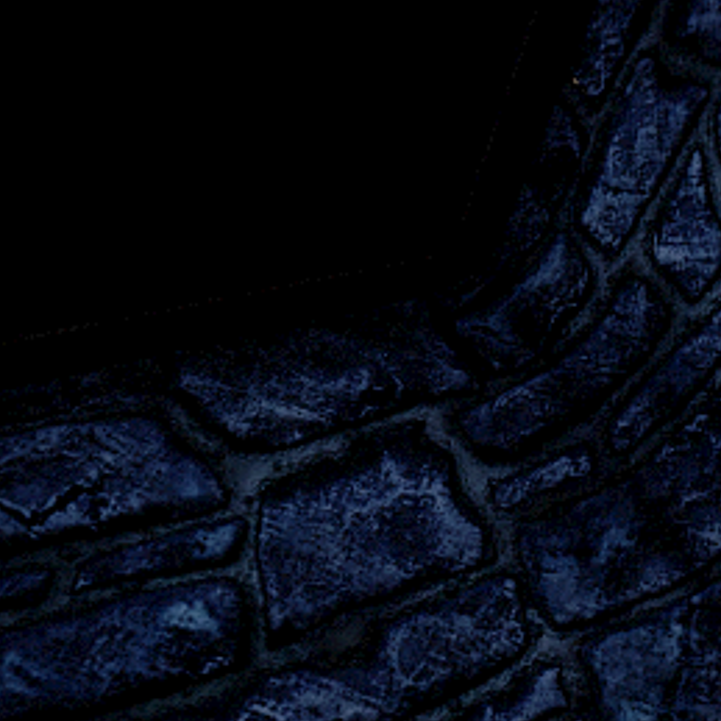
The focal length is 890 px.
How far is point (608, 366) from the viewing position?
10.7 ft

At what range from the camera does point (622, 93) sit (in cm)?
298

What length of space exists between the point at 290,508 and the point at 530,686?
0.98 meters

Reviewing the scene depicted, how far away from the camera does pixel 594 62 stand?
3073 mm

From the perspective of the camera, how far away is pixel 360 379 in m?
3.38

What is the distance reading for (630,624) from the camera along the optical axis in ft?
9.49

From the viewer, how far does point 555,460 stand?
3244 mm

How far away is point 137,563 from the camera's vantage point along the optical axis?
277cm

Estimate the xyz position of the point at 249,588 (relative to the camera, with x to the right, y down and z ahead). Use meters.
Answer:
(-0.34, 0.72, 2.77)

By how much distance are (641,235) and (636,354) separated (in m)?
0.43

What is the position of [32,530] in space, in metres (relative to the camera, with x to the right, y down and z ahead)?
(-0.98, 0.53, 2.79)

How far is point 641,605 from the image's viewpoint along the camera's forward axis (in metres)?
2.92

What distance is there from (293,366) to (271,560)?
2.65ft

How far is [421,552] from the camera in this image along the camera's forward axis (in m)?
2.95

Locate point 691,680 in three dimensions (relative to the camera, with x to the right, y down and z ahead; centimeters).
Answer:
(111, 107, 276)

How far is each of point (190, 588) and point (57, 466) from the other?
0.60m
